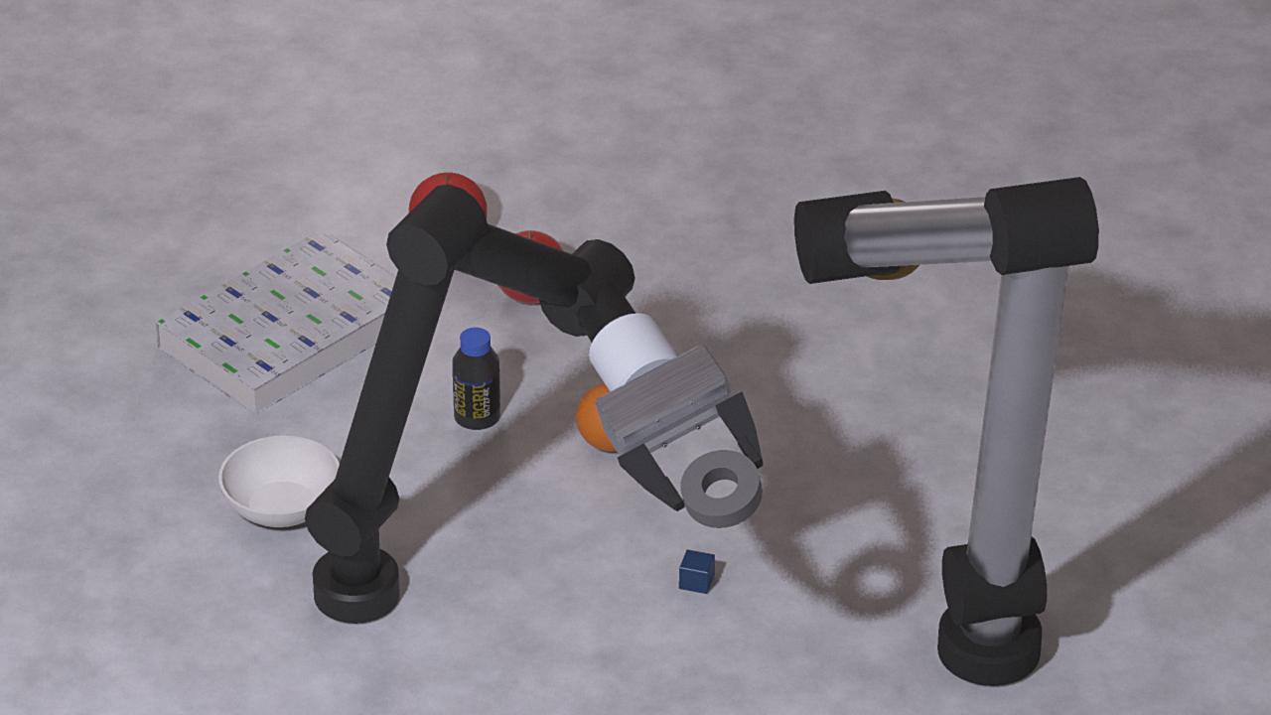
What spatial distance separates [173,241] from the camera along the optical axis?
442.5 centimetres

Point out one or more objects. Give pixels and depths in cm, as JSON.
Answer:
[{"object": "book", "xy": [281, 322], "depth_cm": 426.4}]

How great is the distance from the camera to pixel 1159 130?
4.585 metres

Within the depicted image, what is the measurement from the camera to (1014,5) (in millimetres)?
4774

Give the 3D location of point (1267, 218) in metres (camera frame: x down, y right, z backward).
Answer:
(-0.147, 0.670, -4.460)

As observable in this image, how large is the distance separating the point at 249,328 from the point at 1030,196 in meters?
1.032

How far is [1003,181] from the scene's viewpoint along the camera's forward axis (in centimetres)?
451.1

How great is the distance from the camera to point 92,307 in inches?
170.75

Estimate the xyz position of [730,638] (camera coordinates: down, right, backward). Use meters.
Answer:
(0.263, 0.089, -3.946)

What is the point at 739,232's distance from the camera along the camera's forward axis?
4439mm

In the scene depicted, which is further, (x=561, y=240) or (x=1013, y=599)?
(x=561, y=240)

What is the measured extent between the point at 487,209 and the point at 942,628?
77.9 centimetres

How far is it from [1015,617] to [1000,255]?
46.6cm

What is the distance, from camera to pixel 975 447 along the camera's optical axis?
4164 millimetres

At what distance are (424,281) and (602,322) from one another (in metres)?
0.190

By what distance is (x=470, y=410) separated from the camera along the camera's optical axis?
416.9 centimetres

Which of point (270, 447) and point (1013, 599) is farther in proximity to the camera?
point (270, 447)

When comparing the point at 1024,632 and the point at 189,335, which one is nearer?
the point at 1024,632
